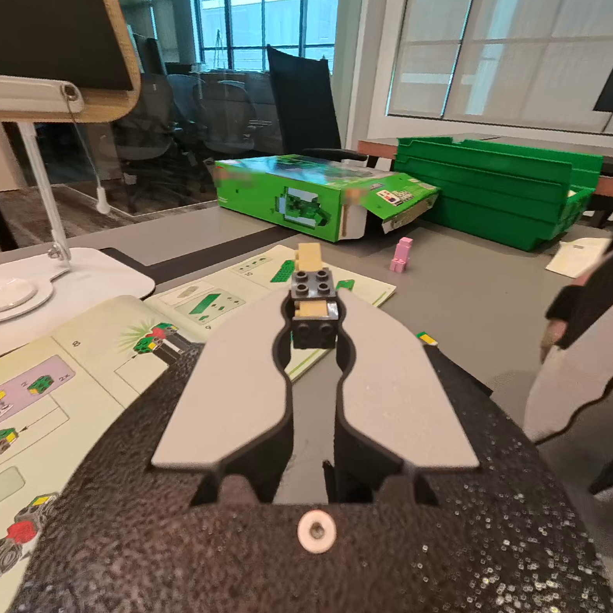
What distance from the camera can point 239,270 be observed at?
0.38 metres

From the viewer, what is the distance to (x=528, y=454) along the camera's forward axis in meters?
0.06

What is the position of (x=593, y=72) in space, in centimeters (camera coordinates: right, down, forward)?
(258.9, -210.4, 282.5)

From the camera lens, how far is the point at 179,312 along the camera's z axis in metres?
0.29

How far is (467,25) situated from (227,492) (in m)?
4.64

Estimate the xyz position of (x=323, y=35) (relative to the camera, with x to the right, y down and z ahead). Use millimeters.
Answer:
(212, -3451, 4096)

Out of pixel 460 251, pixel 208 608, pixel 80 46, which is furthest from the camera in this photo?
pixel 460 251

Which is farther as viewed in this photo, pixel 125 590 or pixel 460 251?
pixel 460 251

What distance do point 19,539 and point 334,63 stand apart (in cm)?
470.1

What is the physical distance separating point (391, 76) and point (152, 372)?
15.354ft

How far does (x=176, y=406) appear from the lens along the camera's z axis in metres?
0.07

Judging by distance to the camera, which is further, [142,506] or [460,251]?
[460,251]

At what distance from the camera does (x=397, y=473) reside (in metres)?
0.06

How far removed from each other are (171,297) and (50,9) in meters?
0.23

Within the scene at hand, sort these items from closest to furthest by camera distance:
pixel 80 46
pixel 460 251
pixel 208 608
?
pixel 208 608, pixel 80 46, pixel 460 251

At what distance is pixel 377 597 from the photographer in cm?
4.2

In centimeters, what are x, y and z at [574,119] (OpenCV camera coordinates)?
(257.6, -179.0, 300.4)

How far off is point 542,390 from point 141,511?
182mm

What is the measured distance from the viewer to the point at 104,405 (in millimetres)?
198

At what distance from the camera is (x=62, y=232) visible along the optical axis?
1.075ft

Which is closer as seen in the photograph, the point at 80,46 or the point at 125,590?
the point at 125,590

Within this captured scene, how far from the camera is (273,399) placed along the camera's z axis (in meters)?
0.08

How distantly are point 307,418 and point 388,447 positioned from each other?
0.15 meters
